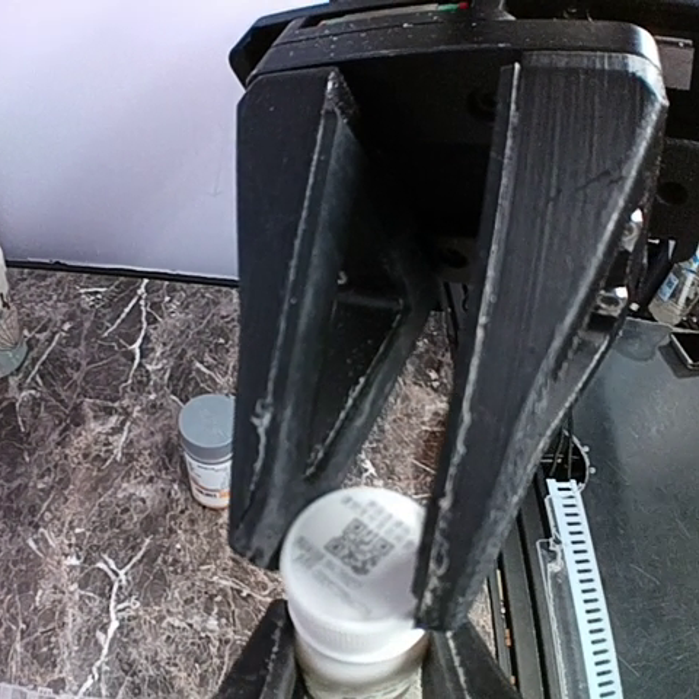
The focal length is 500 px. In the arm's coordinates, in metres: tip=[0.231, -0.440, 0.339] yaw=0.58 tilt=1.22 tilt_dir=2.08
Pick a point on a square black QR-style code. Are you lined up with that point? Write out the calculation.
Square black QR-style code: at (358, 546)
Where the gripper would land if it went straight down: (363, 616)
Gap right in the image ≈ -0.006 m
Gap up in the image ≈ 0.003 m
Image right, in the arm's axes = (cos(yaw), sin(yaw)) = (cos(0.58), sin(0.58)) = (0.836, 0.548)
Image up, in the arm's axes = (-sin(yaw), cos(yaw)) = (-0.548, 0.836)
Move = gap right * image right + gap up * image up = -0.006 * (0.836, 0.548) + 0.003 * (-0.548, 0.836) = (-0.007, -0.001) m
New position = tip + move = (0.231, -0.440) + (-0.007, -0.001) = (0.224, -0.441) m
Length of the move = sqrt((-0.007)^2 + (-0.001)^2) = 0.007 m
Lined up (within 0.02 m)? 0.007 < 0.02, so yes
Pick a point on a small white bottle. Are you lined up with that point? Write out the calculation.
Small white bottle: at (207, 418)
Where the gripper would land if it went straight down: (363, 616)
Gap right in the image ≈ -0.082 m
Gap up in the image ≈ 0.204 m
Image right, in the arm's axes = (cos(yaw), sin(yaw)) = (cos(0.58), sin(0.58)) = (0.836, 0.548)
Image up, in the arm's axes = (-sin(yaw), cos(yaw)) = (-0.548, 0.836)
Move = gap right * image right + gap up * image up = -0.082 * (0.836, 0.548) + 0.204 * (-0.548, 0.836) = (-0.180, 0.126) m
New position = tip + move = (0.231, -0.440) + (-0.180, 0.126) = (0.051, -0.314) m
Length of the move = sqrt((-0.180)^2 + 0.126^2) = 0.220 m
Lined up (within 0.02 m)? 0.220 >= 0.02, so no
